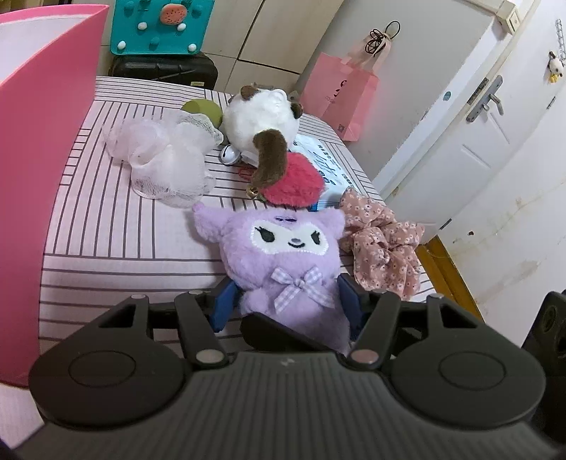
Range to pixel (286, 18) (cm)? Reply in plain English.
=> The camera sees pixel (286, 18) at a depth of 83.2 cm.
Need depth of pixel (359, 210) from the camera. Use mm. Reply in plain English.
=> From the lens, pixel (359, 210) is about 217 mm away.
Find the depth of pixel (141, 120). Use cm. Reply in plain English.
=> Relative to the camera, pixel (141, 120) sits at a depth of 15.5 cm.
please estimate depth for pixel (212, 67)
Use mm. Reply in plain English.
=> Pixel (212, 67) appears at a camera distance of 719 mm.
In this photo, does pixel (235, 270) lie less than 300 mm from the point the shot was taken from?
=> Yep
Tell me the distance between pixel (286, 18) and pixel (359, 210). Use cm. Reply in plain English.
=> Taking depth into account, pixel (286, 18) and pixel (359, 210) are 100.4 cm apart.
